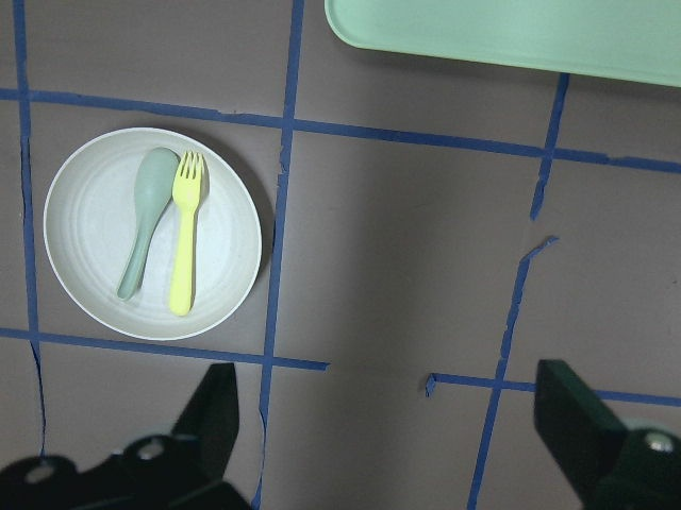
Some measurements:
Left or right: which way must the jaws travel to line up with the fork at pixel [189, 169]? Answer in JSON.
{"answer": "left"}
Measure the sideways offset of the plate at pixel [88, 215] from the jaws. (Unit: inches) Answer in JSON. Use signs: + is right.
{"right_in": -10.4}
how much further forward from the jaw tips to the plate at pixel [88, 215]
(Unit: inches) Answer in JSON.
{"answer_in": 12.3}
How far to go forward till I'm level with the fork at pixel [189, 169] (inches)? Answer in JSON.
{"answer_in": 11.6}
